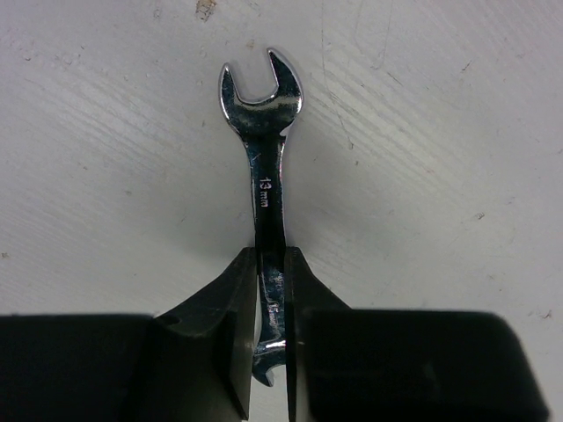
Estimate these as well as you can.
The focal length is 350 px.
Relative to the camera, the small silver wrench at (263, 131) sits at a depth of 12.0 cm.
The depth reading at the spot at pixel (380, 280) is 15.2 cm.
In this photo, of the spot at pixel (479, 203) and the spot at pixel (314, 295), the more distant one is the spot at pixel (479, 203).
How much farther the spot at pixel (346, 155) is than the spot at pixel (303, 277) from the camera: 2.3 cm.
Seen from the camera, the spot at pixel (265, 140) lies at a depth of 12.1 cm.
